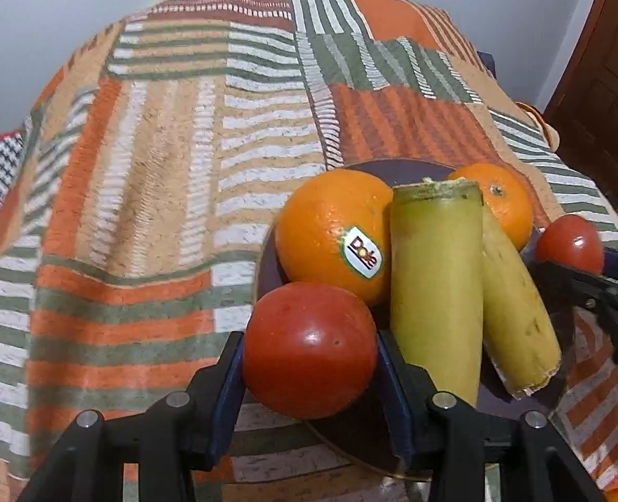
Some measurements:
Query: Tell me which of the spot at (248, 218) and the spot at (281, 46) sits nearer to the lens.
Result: The spot at (248, 218)
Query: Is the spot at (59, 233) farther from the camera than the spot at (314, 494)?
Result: Yes
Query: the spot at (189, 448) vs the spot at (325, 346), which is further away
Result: The spot at (325, 346)
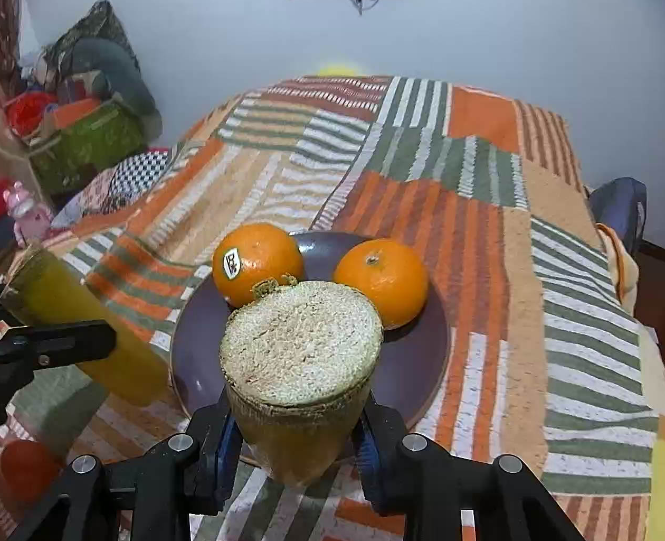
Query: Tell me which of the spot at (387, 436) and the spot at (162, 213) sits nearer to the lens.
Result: The spot at (387, 436)
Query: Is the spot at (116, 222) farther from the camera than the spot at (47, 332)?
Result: Yes
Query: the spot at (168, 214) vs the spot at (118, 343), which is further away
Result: The spot at (168, 214)
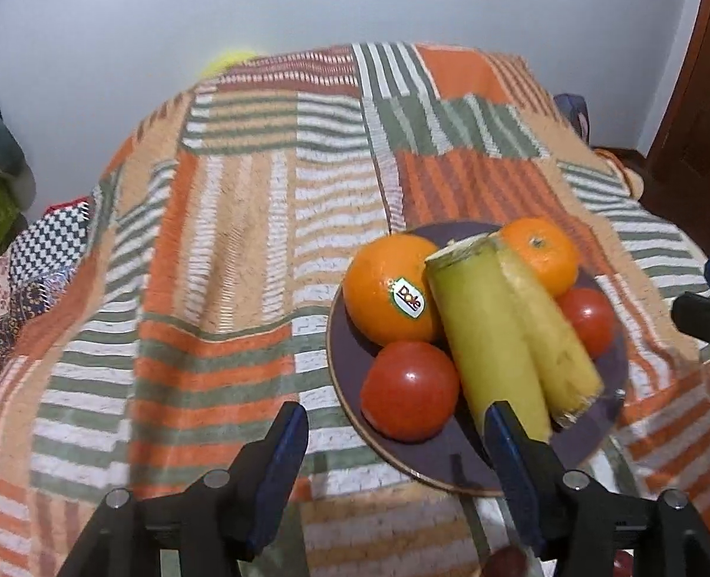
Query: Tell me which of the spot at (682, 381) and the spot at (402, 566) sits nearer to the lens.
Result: The spot at (402, 566)
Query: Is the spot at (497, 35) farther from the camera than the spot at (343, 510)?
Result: Yes
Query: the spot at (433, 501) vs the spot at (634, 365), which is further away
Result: The spot at (634, 365)
